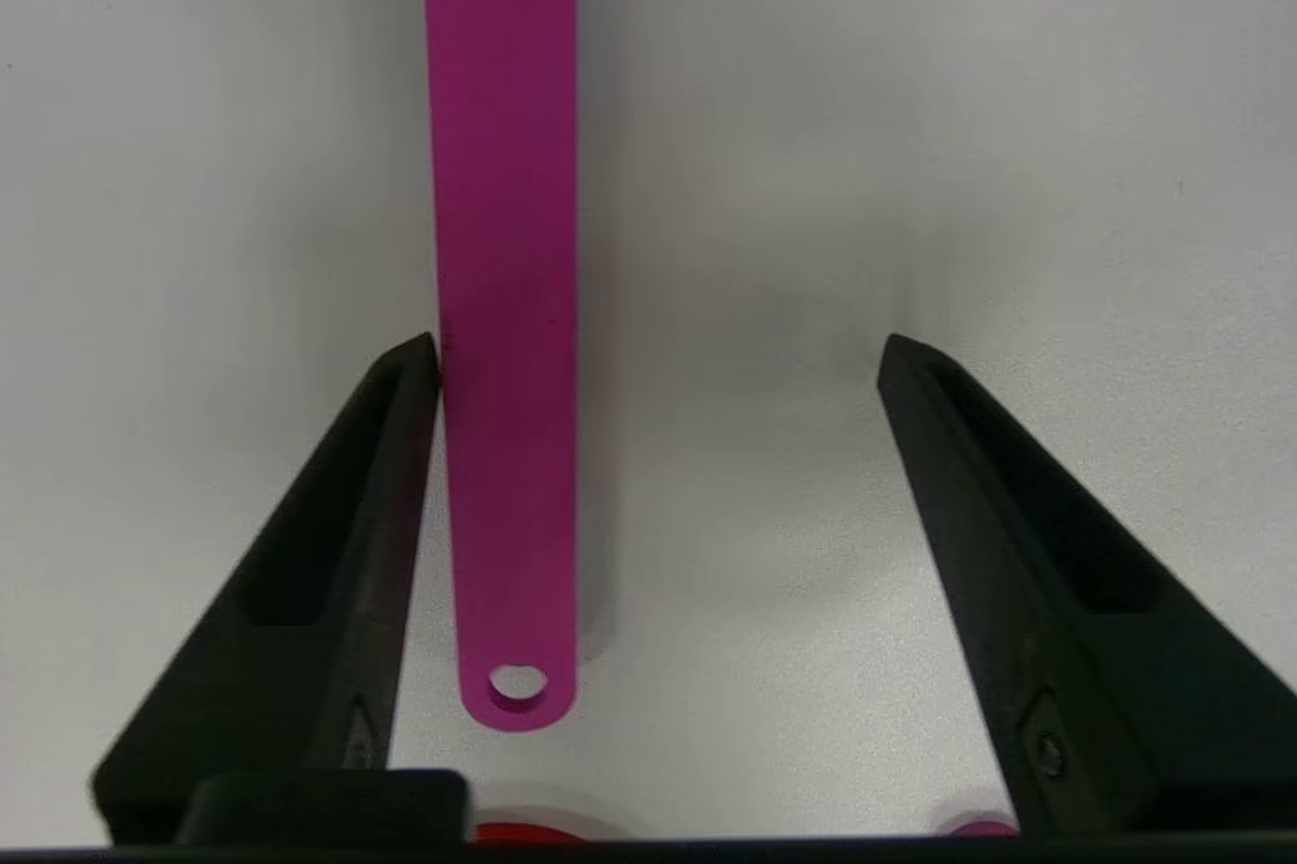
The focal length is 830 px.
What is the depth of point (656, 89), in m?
0.121
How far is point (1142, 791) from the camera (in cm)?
6.4
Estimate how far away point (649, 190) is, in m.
0.126
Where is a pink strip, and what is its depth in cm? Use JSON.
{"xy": [499, 3], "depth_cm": 10.3}
